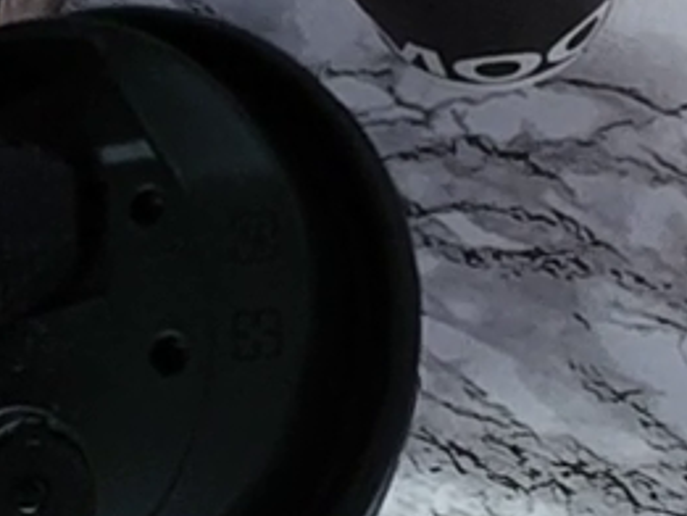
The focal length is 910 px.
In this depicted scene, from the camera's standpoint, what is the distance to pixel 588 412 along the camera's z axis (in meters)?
0.200

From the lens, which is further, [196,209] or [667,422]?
[667,422]

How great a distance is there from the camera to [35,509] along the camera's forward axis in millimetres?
105

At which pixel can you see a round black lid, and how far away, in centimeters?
(198,330), 10.5 centimeters

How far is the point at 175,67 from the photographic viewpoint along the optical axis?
0.110 m

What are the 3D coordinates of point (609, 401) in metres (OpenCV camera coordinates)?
(0.061, 0.033, 0.200)

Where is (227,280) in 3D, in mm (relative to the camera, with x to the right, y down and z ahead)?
(-13, 3, 106)

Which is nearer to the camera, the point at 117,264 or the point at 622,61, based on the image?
the point at 117,264

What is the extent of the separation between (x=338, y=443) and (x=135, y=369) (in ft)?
0.085

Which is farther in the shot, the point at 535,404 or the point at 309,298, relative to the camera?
the point at 535,404

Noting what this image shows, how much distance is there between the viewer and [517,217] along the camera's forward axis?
213 millimetres

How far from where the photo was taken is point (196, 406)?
103 millimetres

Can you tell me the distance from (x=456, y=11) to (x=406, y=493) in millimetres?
107

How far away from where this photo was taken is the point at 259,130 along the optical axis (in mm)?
110

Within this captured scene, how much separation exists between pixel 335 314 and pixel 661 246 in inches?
4.83

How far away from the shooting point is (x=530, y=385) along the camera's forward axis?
0.204m

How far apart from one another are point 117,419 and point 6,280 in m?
0.021

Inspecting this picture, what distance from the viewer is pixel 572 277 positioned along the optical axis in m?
0.208
